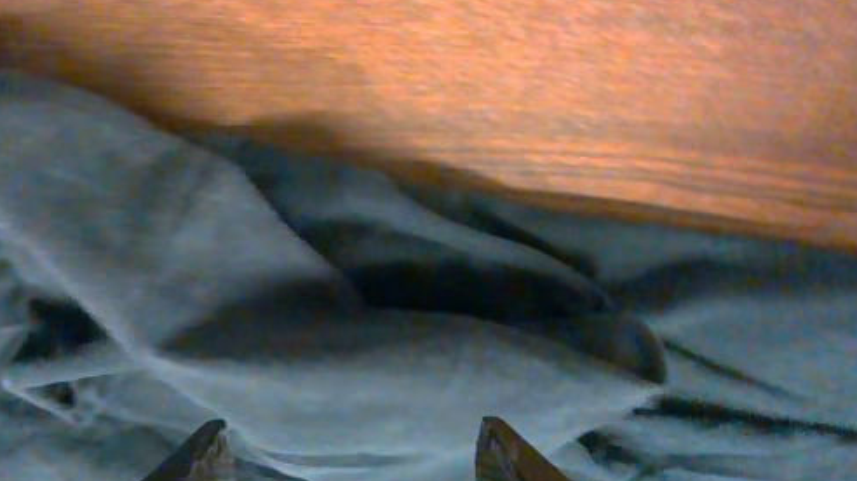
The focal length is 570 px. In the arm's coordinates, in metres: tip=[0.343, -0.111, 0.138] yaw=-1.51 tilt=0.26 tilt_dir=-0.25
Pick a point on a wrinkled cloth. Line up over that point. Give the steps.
Wrinkled cloth: at (134, 283)
Going straight down, the gripper lands at: (332, 280)
Gap right in the picture ≈ -0.067 m
Gap up in the picture ≈ 0.001 m
Picture right, in the arm's axes = (cos(yaw), sin(yaw)) = (cos(-1.51), sin(-1.51)) = (0.061, -0.998)
Picture up, in the arm's axes = (-sin(yaw), cos(yaw)) = (0.998, 0.061)
Move = gap right · picture right + gap up · picture up = -0.067 · (0.061, -0.998) + 0.001 · (0.998, 0.061) = (-0.003, 0.067) m
Goal = tip + move = (0.343, -0.111) + (-0.003, 0.067) = (0.340, -0.044) m
Length of the move = √((-0.003)² + 0.067²) = 0.067 m
Lined up before moving (within 0.02 m)? 0.067 ≥ 0.02, so no
